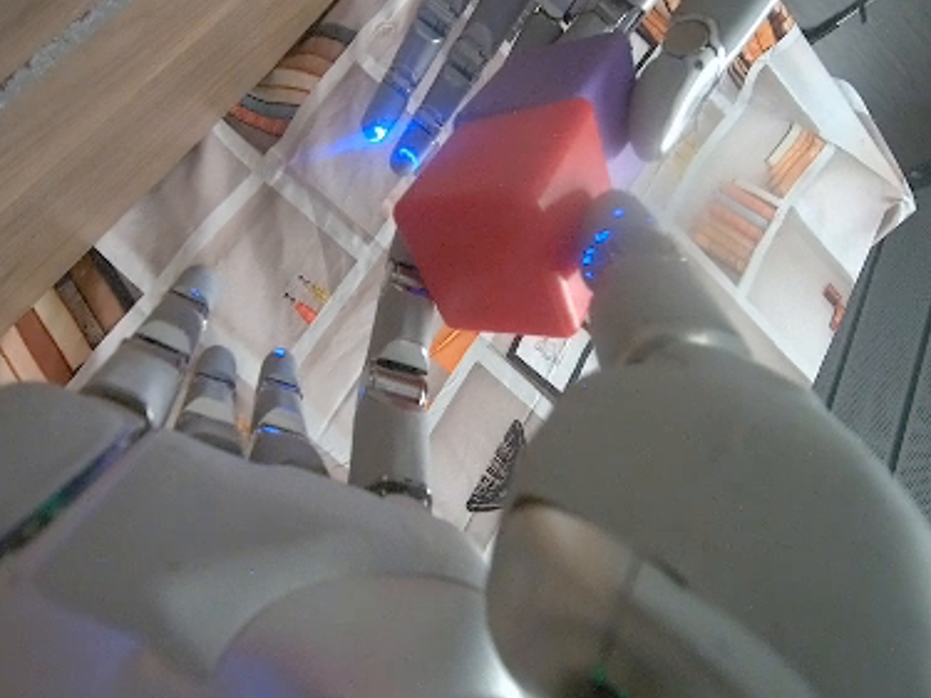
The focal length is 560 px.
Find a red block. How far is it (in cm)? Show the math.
Pixel: (507, 219)
Edges: (484, 121), (537, 333)
Apparent size = √((537 − 484)² + (333 − 121)²) = 219 px
Physical size ≈ 5.7 cm
Distance = focal length × physical size / apparent size = 560 × 5.7 / 219 = 14.6 cm
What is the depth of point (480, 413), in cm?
64.1
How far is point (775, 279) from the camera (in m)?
0.803
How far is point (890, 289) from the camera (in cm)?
158.2
